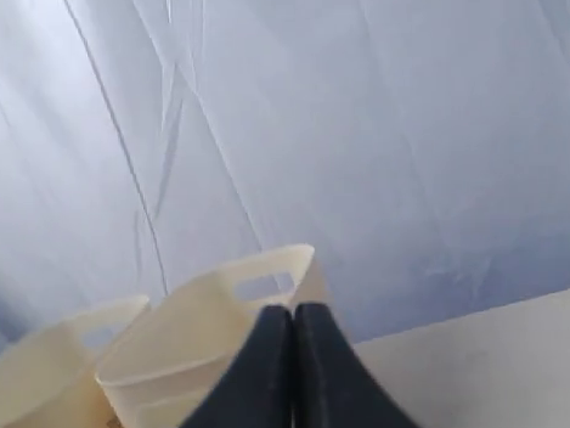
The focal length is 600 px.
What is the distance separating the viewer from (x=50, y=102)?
86.8 cm

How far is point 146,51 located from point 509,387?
604mm

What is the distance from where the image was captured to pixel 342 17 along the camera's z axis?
0.74m

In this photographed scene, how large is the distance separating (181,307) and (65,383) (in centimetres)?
20.1

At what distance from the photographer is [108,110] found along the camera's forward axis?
84.9 centimetres

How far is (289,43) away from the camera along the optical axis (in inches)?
30.10

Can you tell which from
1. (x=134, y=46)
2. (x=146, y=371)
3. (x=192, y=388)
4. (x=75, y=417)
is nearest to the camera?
(x=192, y=388)

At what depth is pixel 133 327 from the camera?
61.5cm

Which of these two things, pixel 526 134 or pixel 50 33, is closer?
pixel 526 134

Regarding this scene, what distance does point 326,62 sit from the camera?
76.4 centimetres

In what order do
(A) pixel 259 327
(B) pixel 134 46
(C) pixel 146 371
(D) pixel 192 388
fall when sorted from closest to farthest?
(A) pixel 259 327 → (D) pixel 192 388 → (C) pixel 146 371 → (B) pixel 134 46

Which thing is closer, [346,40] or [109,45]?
[346,40]

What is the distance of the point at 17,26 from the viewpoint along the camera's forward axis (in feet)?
2.78

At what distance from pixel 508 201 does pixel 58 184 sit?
2.110 feet

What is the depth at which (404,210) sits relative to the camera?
0.81 m

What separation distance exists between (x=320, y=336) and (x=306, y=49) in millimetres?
702

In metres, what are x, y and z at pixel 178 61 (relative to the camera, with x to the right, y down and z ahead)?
(-0.145, -0.206, 0.805)

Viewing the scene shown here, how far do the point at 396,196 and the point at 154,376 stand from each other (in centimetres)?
45.1

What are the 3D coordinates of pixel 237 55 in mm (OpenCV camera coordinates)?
(-63, -210, 784)

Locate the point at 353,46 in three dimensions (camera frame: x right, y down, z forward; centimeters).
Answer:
(8.6, -21.2, 75.1)

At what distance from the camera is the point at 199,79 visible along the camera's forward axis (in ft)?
2.65

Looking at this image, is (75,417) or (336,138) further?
(336,138)

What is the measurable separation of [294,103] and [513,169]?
0.963 ft
